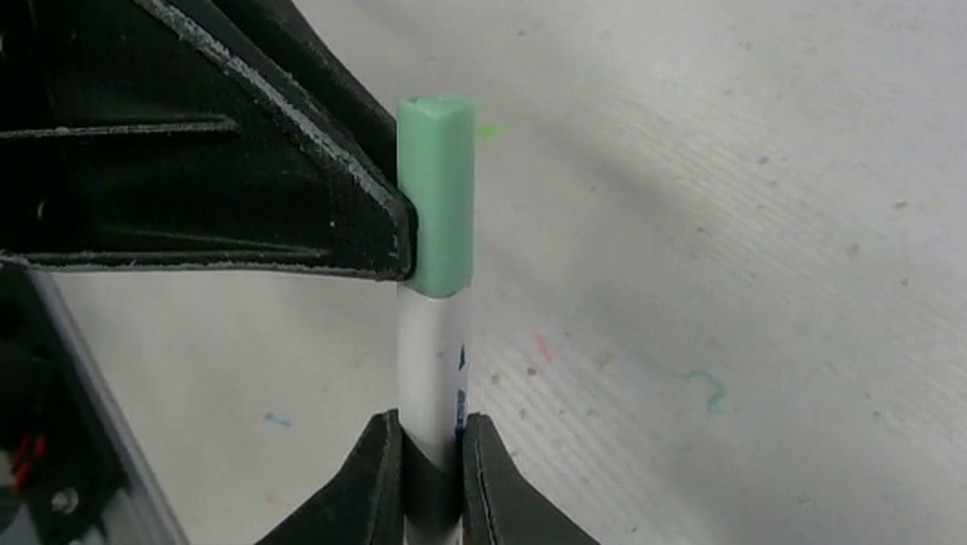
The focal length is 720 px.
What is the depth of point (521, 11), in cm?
31.0
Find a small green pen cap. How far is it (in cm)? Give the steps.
Position in the image: (435, 127)
Endpoints: (435, 97), (435, 297)
Size in pixels = 297 - 97 = 200 px
Actual size ≈ 3.0 cm
Depth = focal length × actual size / size in pixels = 720 × 3.0 / 200 = 10.8 cm
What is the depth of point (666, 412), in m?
0.247
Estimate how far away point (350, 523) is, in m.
0.088
